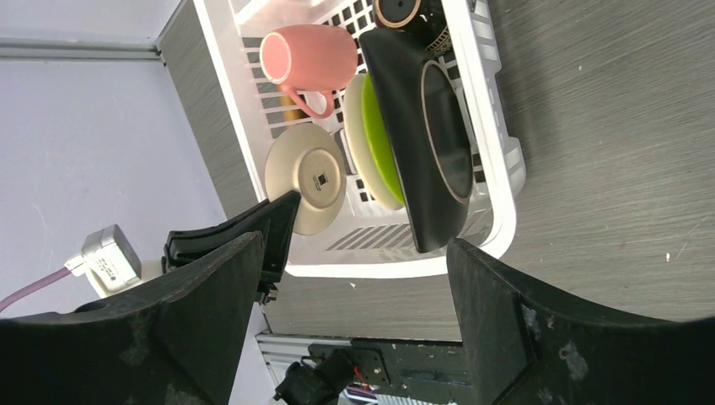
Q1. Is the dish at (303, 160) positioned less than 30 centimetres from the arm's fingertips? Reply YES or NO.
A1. YES

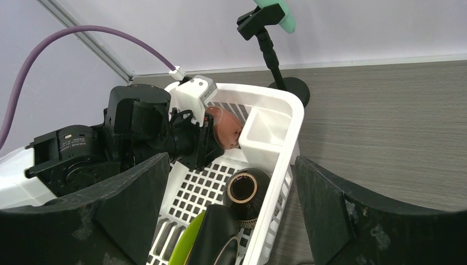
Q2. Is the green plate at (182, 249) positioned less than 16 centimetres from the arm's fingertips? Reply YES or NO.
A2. NO

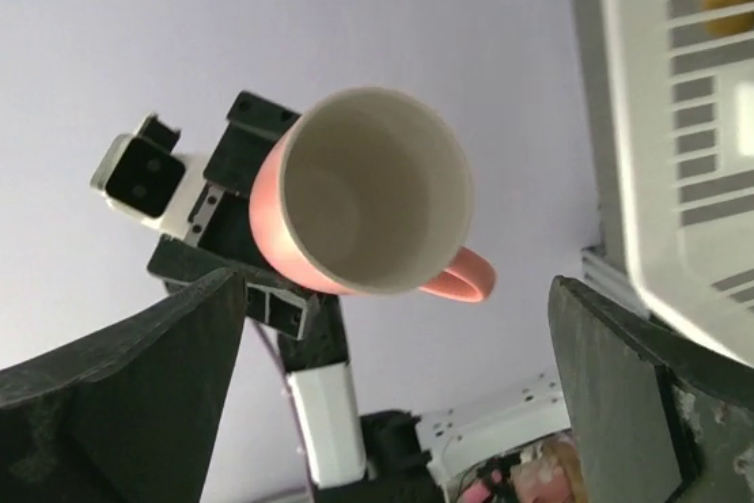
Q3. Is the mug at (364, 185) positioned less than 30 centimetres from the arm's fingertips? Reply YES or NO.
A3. YES

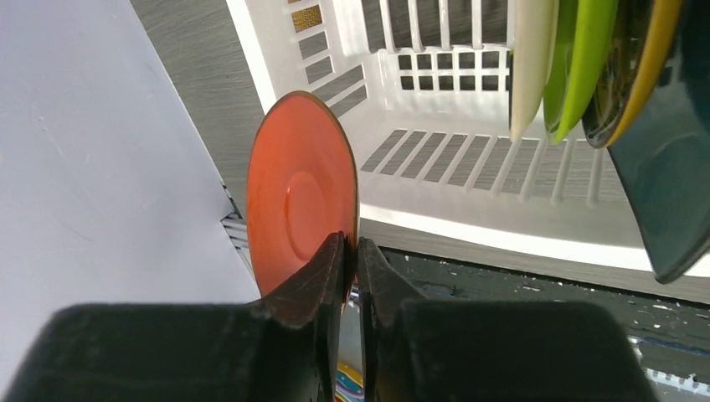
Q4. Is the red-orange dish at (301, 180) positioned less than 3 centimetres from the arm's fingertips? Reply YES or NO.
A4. NO

